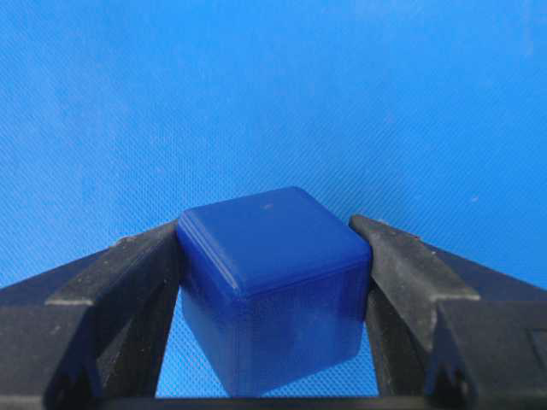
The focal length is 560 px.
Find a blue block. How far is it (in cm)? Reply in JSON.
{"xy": [273, 283], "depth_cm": 11.7}
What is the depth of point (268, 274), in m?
0.12
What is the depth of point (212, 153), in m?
0.23
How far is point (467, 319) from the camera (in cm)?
8.4
